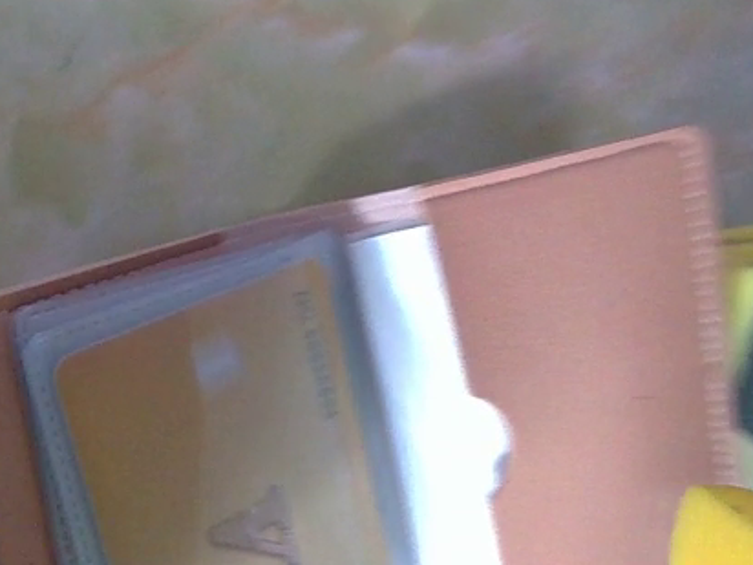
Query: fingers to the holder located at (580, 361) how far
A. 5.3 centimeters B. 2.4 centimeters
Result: A
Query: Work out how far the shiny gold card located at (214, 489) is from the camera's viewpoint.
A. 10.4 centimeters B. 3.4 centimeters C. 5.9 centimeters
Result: A
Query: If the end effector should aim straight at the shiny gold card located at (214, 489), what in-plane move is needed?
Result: 1.4 centimeters left, then 0.9 centimeters down
